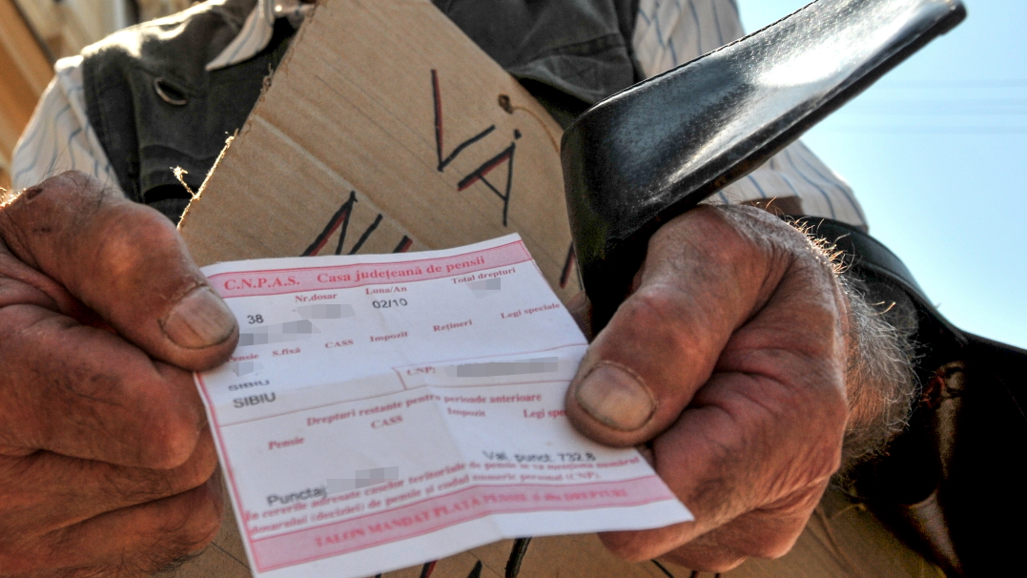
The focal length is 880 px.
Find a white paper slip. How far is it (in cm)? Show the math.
Location: (407, 414)
Edge pixels: (200, 389), (687, 510)
Size in pixels = sqrt((687 - 200)^2 + (510 - 389)^2) = 502 px
True size ≈ 13.0 cm
Depth = focal length * true size / size in pixels = 880 * 13.0 / 502 = 22.8 cm
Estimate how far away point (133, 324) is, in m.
0.23
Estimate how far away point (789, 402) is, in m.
0.25
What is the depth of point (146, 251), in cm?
23.1
